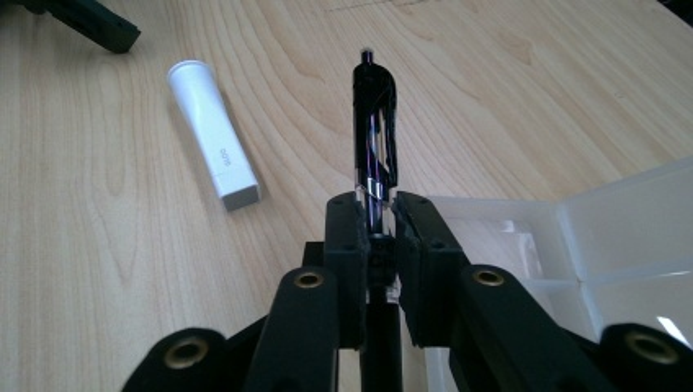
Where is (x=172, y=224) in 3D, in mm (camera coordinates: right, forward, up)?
(-87, 178, -14)

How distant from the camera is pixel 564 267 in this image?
18.8 centimetres

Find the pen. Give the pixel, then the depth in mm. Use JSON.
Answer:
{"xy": [375, 123], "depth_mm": 97}

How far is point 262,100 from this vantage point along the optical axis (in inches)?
8.82

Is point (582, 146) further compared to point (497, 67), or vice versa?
point (497, 67)

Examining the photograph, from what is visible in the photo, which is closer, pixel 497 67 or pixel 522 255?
pixel 522 255

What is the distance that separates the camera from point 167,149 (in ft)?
0.65

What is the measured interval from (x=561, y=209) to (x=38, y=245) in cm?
27.2

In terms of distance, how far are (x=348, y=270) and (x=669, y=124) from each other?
299mm

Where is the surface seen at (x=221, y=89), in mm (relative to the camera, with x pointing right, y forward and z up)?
(-79, 226, 68)

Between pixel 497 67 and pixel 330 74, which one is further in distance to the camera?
pixel 497 67

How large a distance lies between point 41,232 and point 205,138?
89 millimetres

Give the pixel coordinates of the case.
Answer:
[621,227]

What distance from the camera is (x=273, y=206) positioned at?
18.8cm

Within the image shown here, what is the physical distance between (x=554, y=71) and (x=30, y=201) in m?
0.34

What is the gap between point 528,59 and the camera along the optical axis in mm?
272

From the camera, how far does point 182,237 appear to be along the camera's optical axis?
17.5cm

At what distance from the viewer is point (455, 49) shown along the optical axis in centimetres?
26.9

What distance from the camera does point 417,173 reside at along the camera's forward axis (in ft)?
0.69
